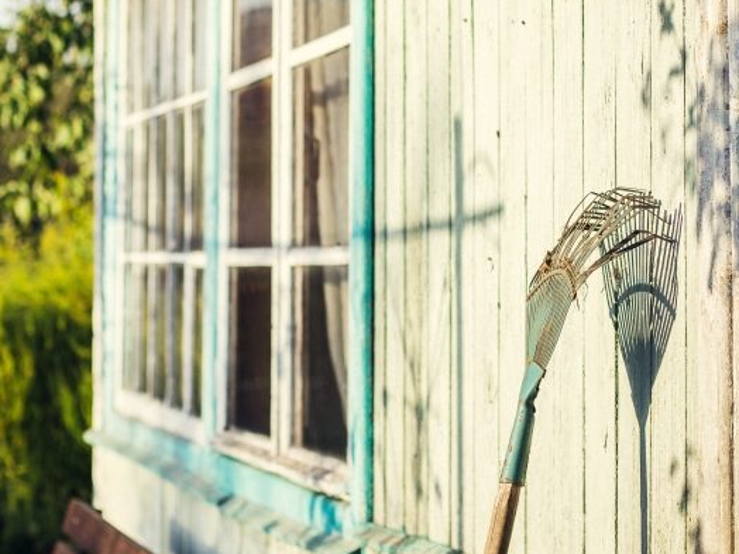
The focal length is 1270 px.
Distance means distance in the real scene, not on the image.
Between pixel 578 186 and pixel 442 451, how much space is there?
0.83m

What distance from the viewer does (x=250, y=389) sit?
431cm

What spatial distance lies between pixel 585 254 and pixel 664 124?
29 cm

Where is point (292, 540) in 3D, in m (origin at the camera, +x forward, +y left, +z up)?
(3.73, 0.23, -0.77)

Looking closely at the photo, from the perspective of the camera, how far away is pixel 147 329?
5397mm

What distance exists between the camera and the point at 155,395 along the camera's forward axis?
17.2 feet

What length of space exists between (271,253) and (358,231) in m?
0.70

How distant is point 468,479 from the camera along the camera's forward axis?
3.04 meters

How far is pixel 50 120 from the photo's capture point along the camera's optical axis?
8488 millimetres

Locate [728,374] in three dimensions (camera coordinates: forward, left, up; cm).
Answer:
(226, -62, -17)

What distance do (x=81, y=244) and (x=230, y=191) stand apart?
4279 millimetres

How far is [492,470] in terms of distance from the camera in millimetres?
2942

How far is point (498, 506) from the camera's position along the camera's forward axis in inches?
95.3

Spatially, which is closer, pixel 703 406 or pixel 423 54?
pixel 703 406

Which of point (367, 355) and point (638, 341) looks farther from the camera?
point (367, 355)

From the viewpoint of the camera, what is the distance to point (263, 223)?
421 centimetres

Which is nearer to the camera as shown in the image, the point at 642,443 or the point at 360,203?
the point at 642,443

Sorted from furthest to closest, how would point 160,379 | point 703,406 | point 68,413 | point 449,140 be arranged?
point 68,413
point 160,379
point 449,140
point 703,406

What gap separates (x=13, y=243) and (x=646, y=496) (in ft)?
25.9

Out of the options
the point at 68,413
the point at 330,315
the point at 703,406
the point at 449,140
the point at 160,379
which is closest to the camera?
the point at 703,406

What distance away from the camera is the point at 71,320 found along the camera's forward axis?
7.70 meters

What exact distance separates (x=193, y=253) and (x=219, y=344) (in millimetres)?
545

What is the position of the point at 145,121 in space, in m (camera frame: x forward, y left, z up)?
(5.42, 0.97, 0.67)
